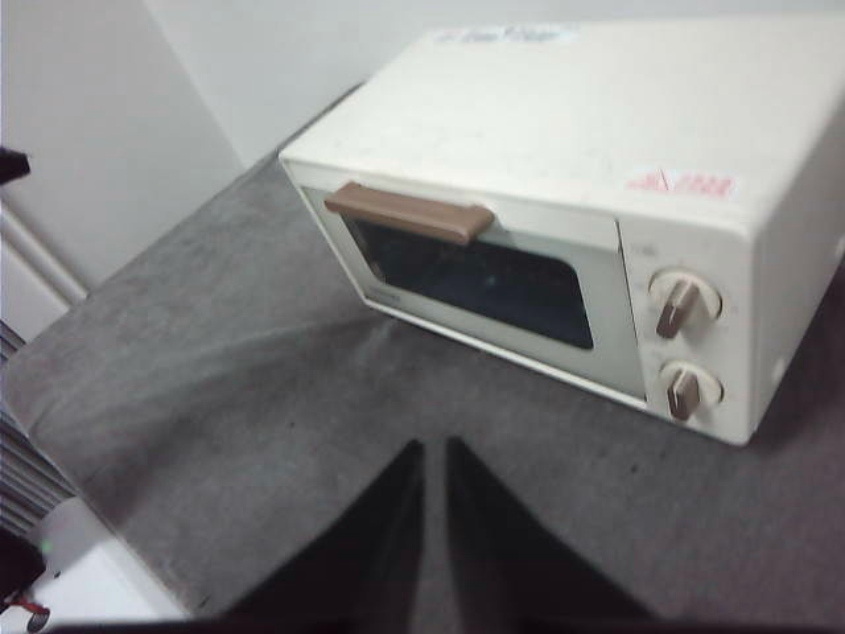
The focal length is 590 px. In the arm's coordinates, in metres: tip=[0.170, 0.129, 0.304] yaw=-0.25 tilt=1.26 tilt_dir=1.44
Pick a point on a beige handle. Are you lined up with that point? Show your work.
Beige handle: at (453, 223)
Going straight down, the gripper lands: below the picture
Gap right in the picture ≈ -0.019 m
Gap up in the picture ≈ 0.232 m
Picture right, in the arm's axes = (cos(yaw), sin(yaw)) = (cos(-0.25), sin(-0.25)) = (0.969, -0.247)
Picture up, in the arm's axes = (-sin(yaw), cos(yaw)) = (0.247, 0.969)
Move = gap right × picture right + gap up × picture up = -0.019 × (0.969, -0.247) + 0.232 × (0.247, 0.969) = (0.039, 0.230) m
Target = tip + move = (0.170, 0.129) + (0.039, 0.230) = (0.209, 0.359) m
Distance to move = √(0.039² + 0.230²) = 0.233 m
Lined up (within 0.02 m)? 0.233 ≥ 0.02, so no
